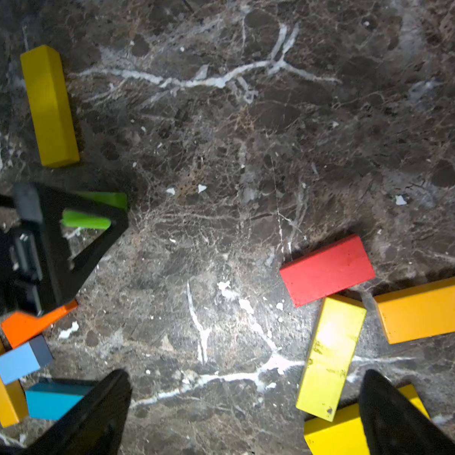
> Edge to edge, how wide is the long yellow block at <42, 70>?
~3 cm
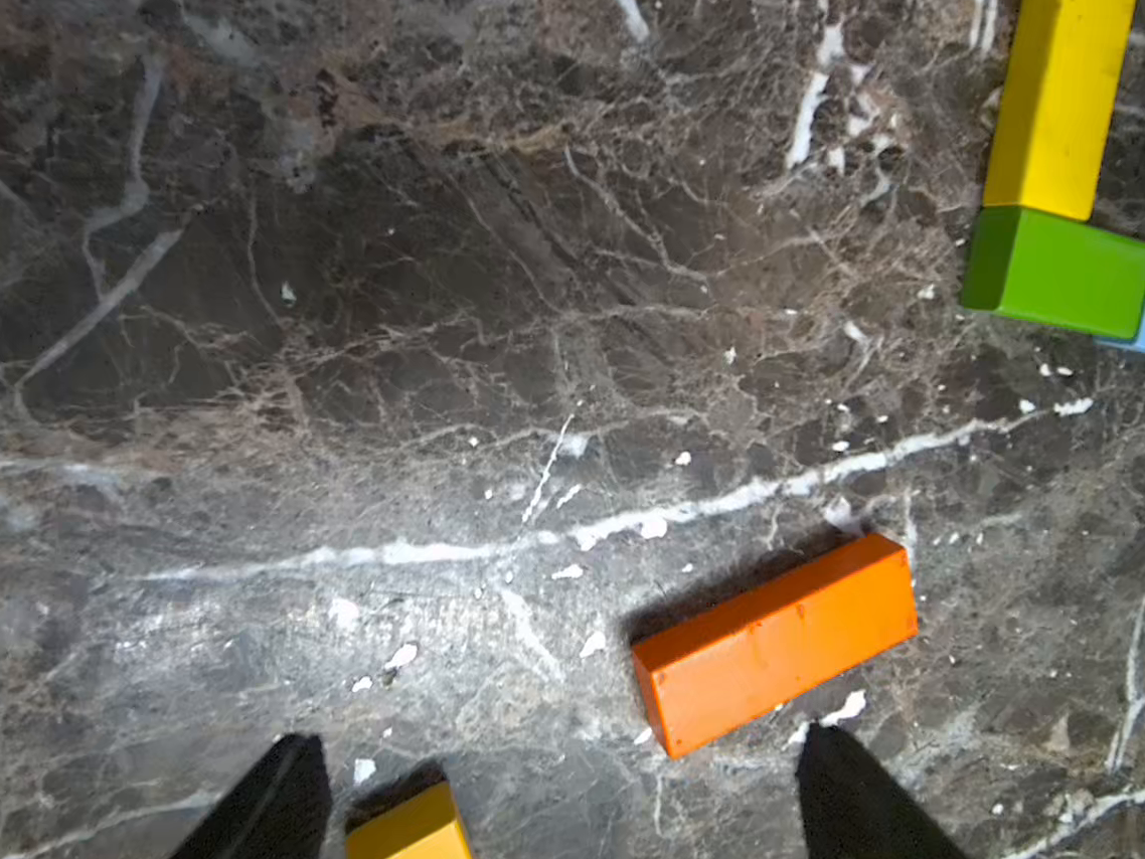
> Edge to edge, how wide is the orange block at <741, 659>?
~3 cm
